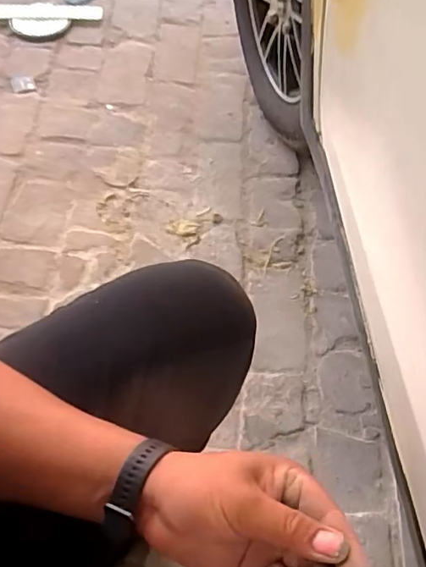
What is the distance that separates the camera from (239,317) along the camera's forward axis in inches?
18.81

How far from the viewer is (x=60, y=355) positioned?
46.5cm

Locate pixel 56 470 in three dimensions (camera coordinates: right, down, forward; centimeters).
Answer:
(-10.8, 13.0, 35.1)

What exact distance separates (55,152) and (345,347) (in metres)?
0.804

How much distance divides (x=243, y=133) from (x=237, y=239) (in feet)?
1.083

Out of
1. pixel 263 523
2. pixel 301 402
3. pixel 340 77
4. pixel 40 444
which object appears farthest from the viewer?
pixel 301 402

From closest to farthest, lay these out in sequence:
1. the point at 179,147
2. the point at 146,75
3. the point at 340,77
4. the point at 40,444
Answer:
the point at 40,444 → the point at 340,77 → the point at 179,147 → the point at 146,75

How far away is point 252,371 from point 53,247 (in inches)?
19.38

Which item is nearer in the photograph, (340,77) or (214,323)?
(214,323)

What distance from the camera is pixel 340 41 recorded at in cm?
69.9

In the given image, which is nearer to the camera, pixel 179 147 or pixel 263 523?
pixel 263 523

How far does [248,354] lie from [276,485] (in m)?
0.173

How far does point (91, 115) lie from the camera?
1363 millimetres

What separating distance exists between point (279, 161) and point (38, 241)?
56.2cm

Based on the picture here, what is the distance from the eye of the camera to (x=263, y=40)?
4.133 feet

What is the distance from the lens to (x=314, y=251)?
3.652 feet

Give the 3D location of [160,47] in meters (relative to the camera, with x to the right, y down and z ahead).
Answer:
(-0.129, -0.594, 1.538)

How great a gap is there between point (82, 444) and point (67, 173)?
1001 millimetres

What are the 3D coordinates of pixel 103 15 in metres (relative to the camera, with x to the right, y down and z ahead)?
(-0.278, -0.679, 1.576)

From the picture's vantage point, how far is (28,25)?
154.4cm

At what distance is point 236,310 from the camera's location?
47.9 cm

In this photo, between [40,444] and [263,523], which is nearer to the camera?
[263,523]

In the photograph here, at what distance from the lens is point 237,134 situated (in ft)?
4.403
